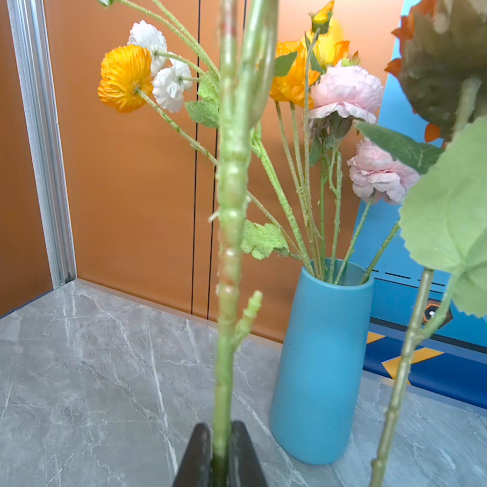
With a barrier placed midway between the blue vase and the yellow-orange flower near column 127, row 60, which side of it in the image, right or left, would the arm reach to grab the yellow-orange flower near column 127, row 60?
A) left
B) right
A
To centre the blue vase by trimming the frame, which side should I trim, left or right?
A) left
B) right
A
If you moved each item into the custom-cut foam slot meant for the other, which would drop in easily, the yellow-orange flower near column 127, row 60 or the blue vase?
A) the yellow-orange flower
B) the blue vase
A
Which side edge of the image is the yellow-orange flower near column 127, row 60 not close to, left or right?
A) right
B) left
A
